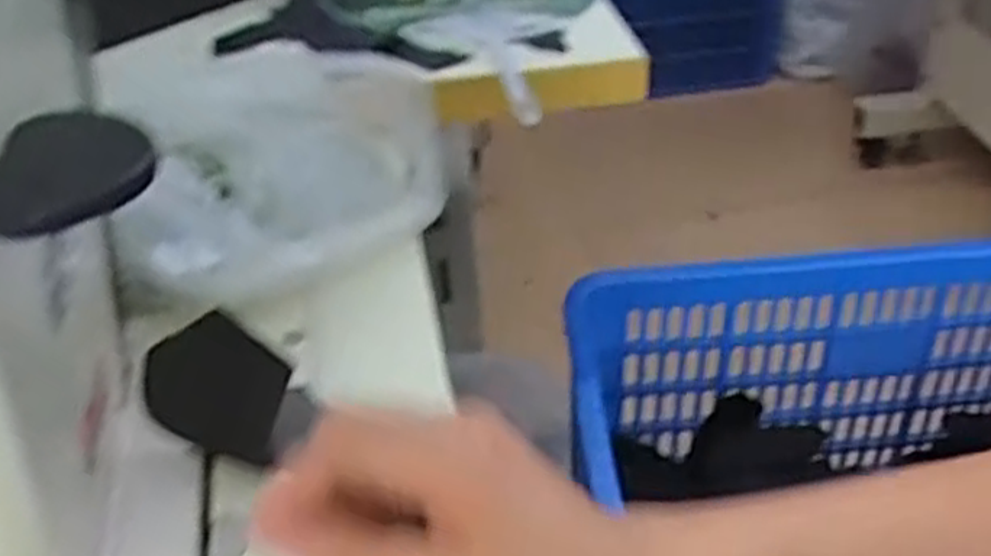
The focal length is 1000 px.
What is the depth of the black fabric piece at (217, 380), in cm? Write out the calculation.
Opposite edges: (216, 311), (216, 455)
True size ≈ 6.5 cm
Apparent size = 455 − 311 = 144 px
Depth = focal length × true size ÷ apparent size = 1000 × 6.5 ÷ 144 = 45.1 cm
